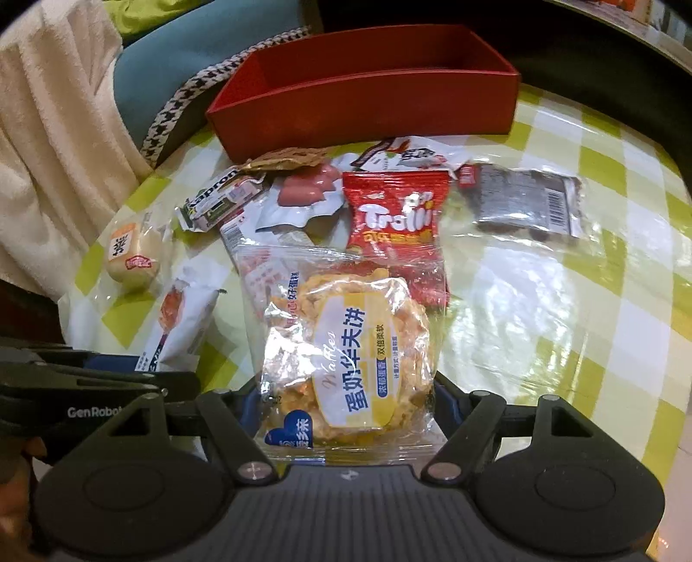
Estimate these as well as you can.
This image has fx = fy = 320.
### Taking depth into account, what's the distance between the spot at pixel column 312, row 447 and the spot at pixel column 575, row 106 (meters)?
0.459 m

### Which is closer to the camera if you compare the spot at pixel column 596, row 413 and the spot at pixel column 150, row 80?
The spot at pixel column 596, row 413

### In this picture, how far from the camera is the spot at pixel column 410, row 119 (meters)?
0.254 m

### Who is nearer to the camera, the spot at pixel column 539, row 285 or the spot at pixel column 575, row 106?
The spot at pixel column 539, row 285

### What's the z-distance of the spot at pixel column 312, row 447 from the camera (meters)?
0.119 m

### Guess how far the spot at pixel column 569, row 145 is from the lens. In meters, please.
0.251 m

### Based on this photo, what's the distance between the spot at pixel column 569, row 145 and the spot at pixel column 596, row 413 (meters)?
0.264 m

